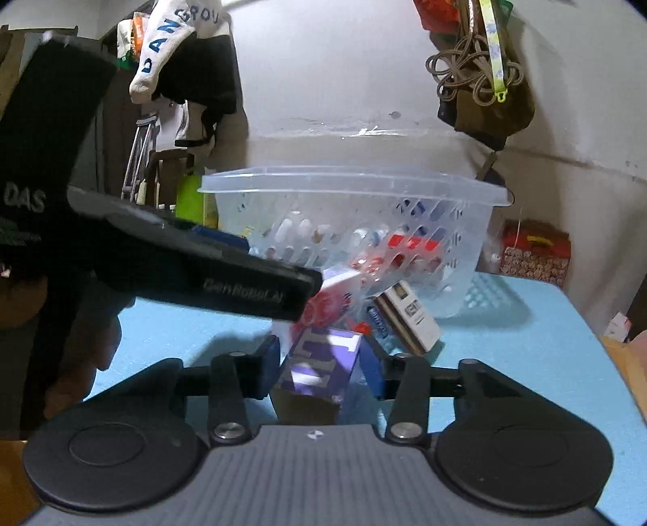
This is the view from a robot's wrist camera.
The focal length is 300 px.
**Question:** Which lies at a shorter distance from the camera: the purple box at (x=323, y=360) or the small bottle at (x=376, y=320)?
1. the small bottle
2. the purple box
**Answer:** 2.

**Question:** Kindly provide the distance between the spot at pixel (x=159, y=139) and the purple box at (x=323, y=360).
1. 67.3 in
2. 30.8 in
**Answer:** 1.

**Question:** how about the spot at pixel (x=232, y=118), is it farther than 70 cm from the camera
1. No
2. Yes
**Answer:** 2.

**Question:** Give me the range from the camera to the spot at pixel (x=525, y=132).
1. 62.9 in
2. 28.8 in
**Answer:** 2.

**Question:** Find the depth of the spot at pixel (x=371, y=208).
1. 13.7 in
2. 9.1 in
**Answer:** 2.

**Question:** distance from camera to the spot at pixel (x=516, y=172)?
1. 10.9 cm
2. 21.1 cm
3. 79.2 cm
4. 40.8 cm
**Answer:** 3.

